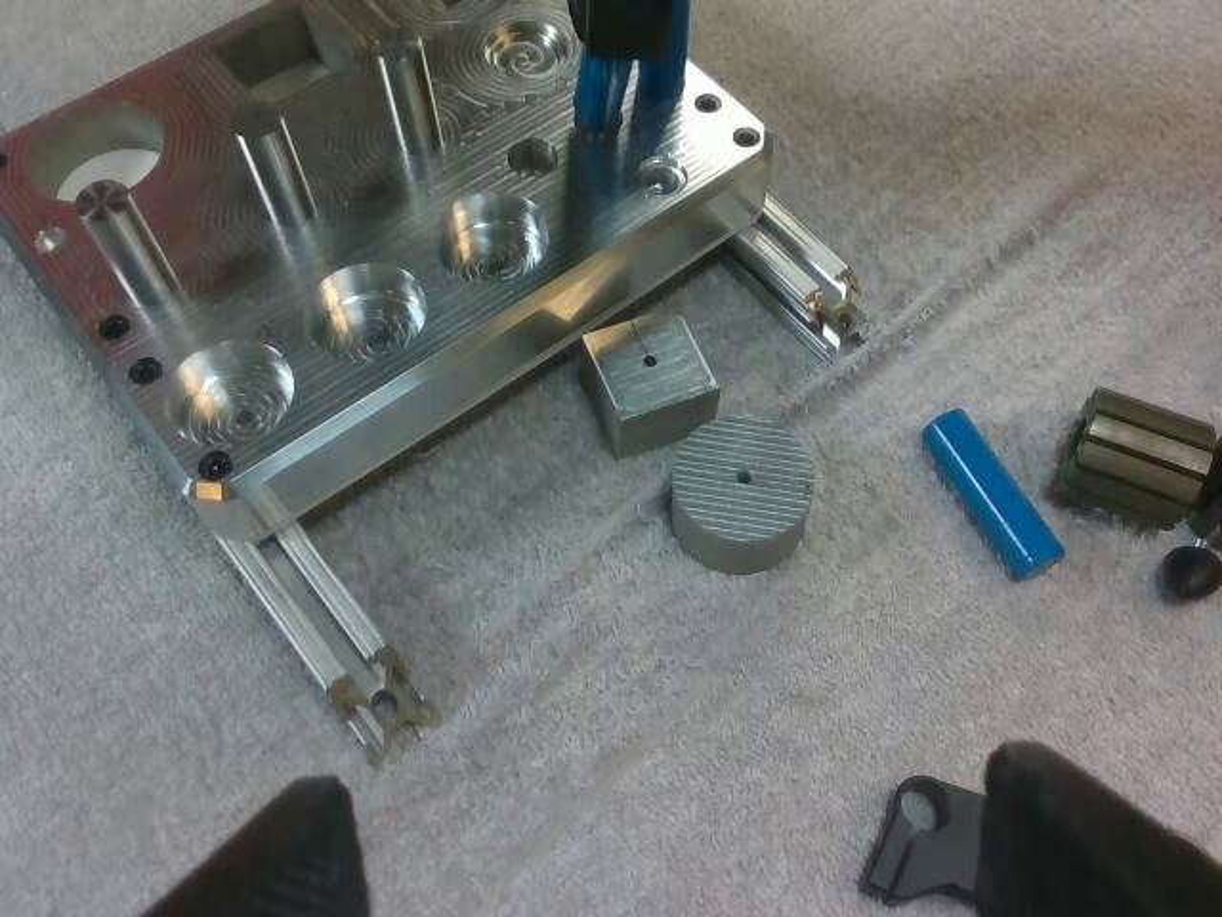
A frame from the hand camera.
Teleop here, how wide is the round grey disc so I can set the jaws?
Probably around 0.047 metres.
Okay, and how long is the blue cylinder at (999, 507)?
I'd put the blue cylinder at (999, 507) at 0.066 metres.
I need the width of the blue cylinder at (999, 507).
Around 0.020 metres, I'd say.
